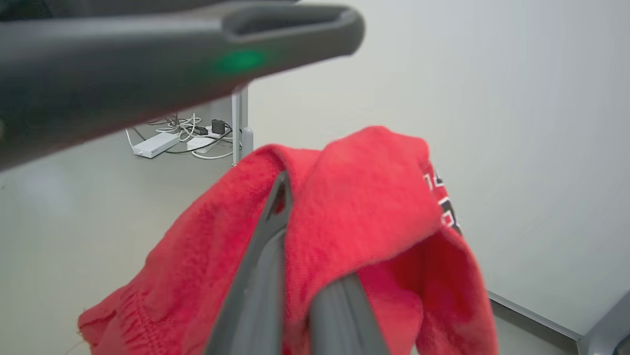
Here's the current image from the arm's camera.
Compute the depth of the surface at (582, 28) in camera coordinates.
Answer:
Approximately 401 mm.
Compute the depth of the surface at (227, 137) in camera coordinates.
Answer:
Approximately 1300 mm.
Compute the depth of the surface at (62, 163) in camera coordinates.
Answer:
Approximately 1013 mm.
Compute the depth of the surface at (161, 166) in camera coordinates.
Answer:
Approximately 1065 mm.
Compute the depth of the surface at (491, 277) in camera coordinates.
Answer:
Approximately 635 mm.
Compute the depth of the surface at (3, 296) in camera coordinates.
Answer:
Approximately 564 mm.
